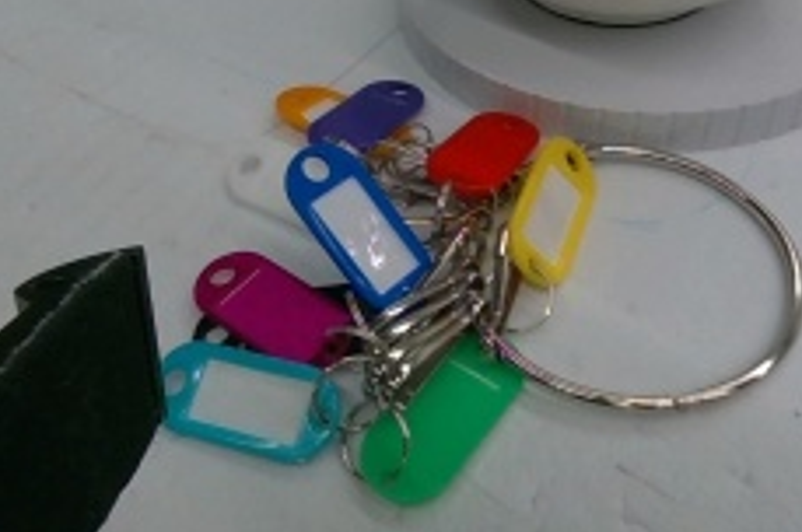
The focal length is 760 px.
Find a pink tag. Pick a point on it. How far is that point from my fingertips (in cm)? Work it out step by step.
Where the fingertips would meet: at (497, 288), depth ~ 11.2 cm
Pink tag: at (260, 302), depth ~ 19.0 cm
Ahead = object depth - fingertip depth = 19.0 - 11.2 = 7.8 cm
Right of the fingertips ~ -5.3 cm
Down from the fingertips ~ 0.8 cm
Distance = sqrt(ahead**2 + right**2 + down**2) = sqrt(7.8**2 + (-5.3)**2 + 0.8**2) = 9.5 cm
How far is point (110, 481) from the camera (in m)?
0.08
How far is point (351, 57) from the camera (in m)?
0.26
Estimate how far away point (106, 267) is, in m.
0.08
